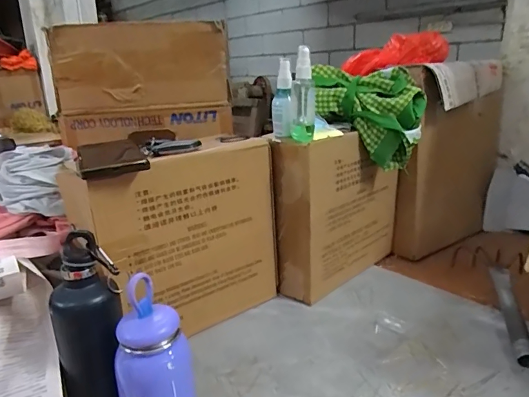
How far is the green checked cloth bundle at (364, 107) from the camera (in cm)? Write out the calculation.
Opposite edges: (315, 109), (425, 109)
Real span ≈ 18.7 cm
Apparent span = 425 − 315 = 110 px
Focal length ≈ 430 px
Depth = focal length × real span ÷ apparent span = 430 × 18.7 ÷ 110 = 73.1 cm
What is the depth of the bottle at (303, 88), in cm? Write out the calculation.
Opposite edges: (303, 45), (303, 143)
Real span ≈ 14.6 cm
Apparent span = 143 − 45 = 98 px
Depth = focal length × real span ÷ apparent span = 430 × 14.6 ÷ 98 = 64.1 cm
